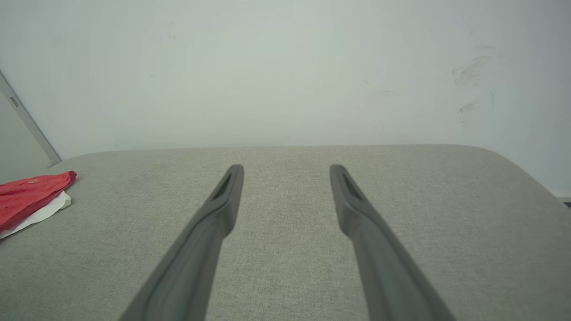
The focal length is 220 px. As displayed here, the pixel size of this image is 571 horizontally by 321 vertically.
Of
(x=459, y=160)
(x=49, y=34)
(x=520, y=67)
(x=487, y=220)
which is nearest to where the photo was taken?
(x=487, y=220)

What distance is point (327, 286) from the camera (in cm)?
22.7

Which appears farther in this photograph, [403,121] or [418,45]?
[403,121]

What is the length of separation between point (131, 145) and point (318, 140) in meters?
0.68

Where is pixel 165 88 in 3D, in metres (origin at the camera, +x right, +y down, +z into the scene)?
(-0.360, -0.212, 0.651)

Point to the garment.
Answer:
(31, 194)

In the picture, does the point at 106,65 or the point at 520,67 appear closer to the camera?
the point at 520,67

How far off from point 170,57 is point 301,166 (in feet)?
1.63

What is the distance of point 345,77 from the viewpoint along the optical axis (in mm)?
563

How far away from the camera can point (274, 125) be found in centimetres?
66.5

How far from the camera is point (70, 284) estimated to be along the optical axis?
0.25 meters

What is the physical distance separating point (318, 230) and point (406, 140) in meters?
0.48

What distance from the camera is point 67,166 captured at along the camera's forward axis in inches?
21.67

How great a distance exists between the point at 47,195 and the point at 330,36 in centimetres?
68.5

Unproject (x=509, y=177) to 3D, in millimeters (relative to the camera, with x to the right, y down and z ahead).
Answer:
(377, 32, 349)

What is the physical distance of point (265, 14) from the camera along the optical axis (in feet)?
1.69

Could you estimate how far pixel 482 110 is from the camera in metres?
0.55

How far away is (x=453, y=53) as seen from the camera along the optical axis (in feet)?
1.64
